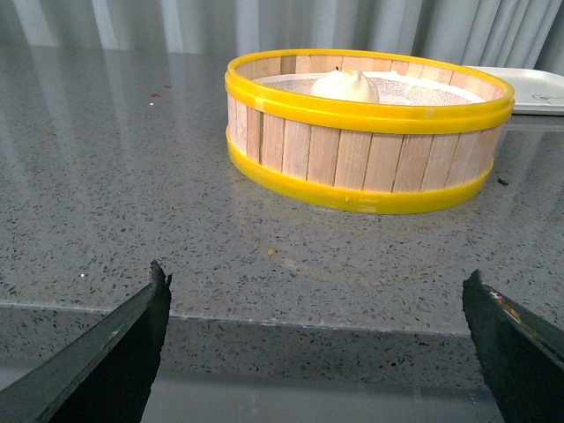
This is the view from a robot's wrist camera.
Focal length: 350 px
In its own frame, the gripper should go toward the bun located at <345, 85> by 4.1 cm to the right and 2.1 cm up.
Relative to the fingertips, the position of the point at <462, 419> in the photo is lower.
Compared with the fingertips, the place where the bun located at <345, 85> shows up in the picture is higher.
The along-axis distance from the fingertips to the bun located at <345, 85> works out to 21.0 cm.
